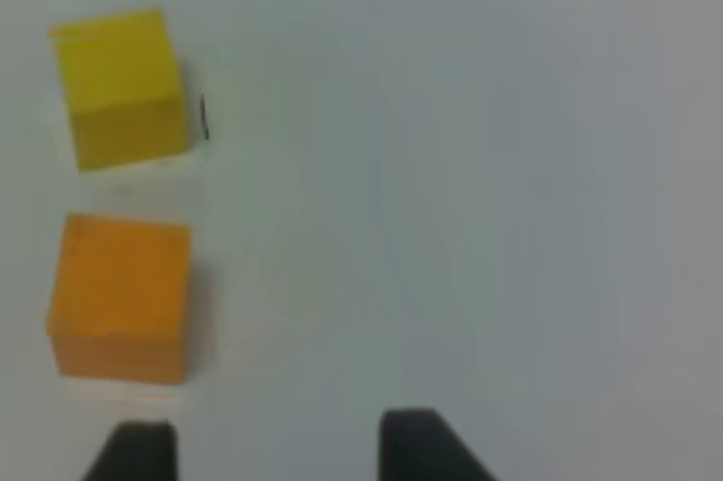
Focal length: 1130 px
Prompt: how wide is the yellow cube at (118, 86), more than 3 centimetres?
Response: Yes.

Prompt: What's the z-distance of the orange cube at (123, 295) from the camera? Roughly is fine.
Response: Around 35 centimetres.

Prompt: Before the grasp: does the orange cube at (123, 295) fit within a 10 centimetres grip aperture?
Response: Yes.

